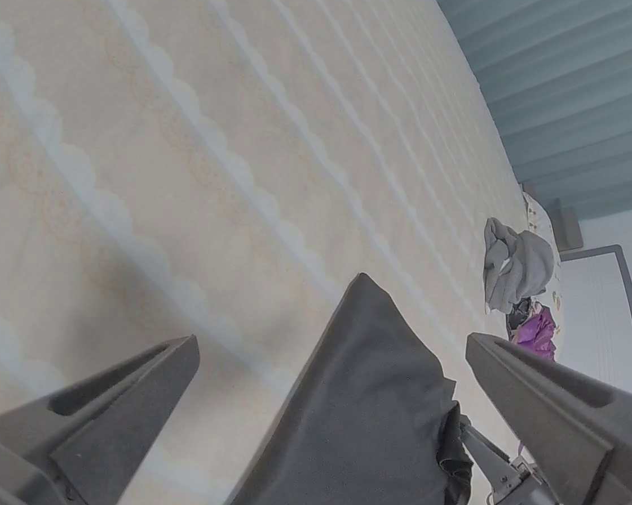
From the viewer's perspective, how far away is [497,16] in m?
0.915

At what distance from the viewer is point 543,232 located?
1063mm

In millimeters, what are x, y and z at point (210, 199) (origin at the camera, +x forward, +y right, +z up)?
(165, -63, 30)

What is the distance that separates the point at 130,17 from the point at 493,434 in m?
0.774

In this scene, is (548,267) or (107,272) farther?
(548,267)

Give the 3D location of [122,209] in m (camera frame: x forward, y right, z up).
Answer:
(0.131, -0.097, 0.018)

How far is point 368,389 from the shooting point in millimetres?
223

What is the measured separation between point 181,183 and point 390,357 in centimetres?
21.3

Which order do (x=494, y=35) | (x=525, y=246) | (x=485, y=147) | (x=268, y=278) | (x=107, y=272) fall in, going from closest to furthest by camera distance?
(x=107, y=272) → (x=268, y=278) → (x=525, y=246) → (x=485, y=147) → (x=494, y=35)

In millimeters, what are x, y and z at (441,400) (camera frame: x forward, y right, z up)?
(308, 140, -175)

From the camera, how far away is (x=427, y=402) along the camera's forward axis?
287mm

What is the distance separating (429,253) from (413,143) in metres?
0.151

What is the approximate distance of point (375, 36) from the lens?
0.342 meters

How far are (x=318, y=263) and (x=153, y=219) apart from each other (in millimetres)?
120

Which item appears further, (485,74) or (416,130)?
(485,74)

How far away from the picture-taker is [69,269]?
0.112 meters

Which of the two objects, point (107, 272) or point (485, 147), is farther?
point (485, 147)

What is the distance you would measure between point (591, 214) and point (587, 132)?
563 millimetres

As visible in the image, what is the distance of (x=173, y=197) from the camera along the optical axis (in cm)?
15.0

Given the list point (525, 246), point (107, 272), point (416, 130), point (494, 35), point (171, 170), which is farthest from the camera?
point (494, 35)

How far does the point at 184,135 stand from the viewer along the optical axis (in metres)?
0.155

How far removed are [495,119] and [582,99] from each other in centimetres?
47.5

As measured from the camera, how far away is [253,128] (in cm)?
19.0
